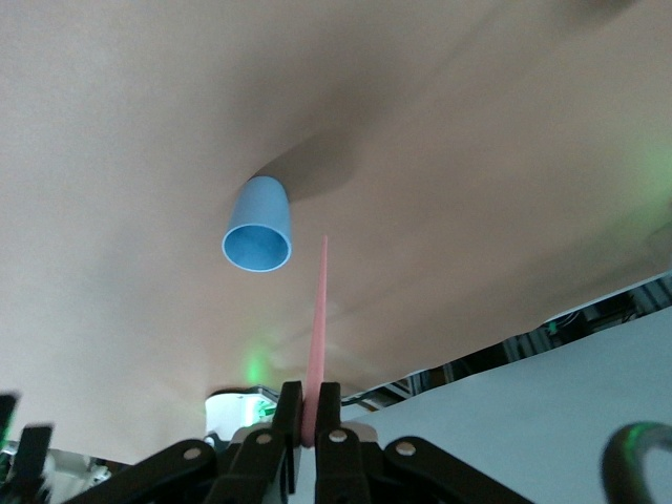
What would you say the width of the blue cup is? about 6.8 centimetres
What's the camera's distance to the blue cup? about 50.3 centimetres
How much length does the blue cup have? about 11.8 centimetres
